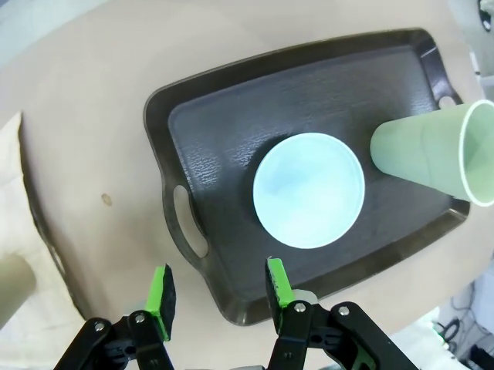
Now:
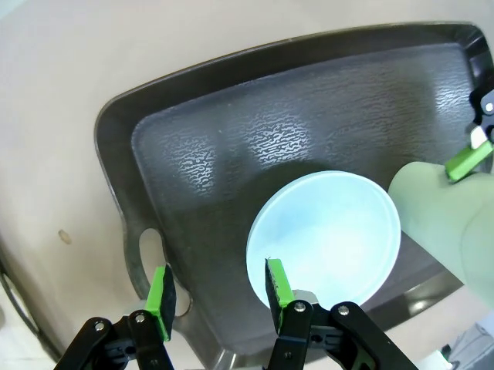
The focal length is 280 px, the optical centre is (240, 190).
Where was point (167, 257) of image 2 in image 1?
[192, 211]
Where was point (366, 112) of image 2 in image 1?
[335, 100]
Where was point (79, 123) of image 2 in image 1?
[125, 110]
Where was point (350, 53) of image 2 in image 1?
[321, 59]
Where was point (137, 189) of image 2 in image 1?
[171, 156]
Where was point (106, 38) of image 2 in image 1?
[147, 49]
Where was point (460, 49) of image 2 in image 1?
[412, 50]
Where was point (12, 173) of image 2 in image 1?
[63, 150]
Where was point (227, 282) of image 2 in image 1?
[238, 231]
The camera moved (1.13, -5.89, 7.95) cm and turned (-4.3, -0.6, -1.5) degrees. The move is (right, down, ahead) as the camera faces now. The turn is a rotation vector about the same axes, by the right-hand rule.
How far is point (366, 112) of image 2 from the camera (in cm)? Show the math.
In image 1: (335, 100)
Lens distortion: too large to triangulate
Estimated depth ≈ 21.4 cm
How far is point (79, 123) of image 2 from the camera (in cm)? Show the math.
In image 1: (125, 110)
Lens distortion: too large to triangulate
Estimated depth ≈ 20.3 cm
